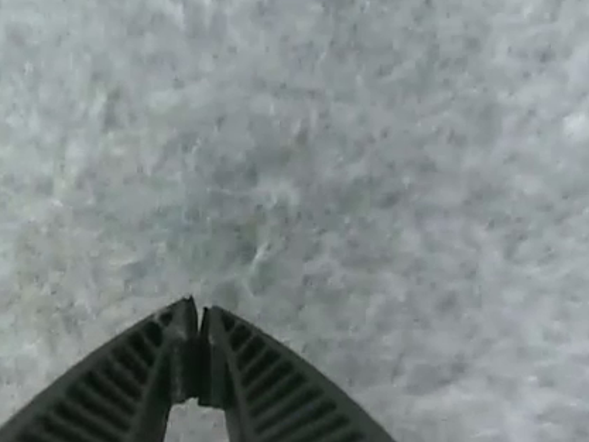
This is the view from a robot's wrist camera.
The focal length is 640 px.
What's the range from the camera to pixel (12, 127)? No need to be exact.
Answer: I'd estimate 15 centimeters.
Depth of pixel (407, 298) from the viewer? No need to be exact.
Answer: Pixel (407, 298) sits about 16 centimeters away.
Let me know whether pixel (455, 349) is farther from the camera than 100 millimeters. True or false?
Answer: True
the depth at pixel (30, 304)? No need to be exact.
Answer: 15 centimeters, roughly.
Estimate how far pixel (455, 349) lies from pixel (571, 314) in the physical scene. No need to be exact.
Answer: ~3 centimeters
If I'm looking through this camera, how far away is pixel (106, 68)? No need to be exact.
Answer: Close to 15 centimeters.
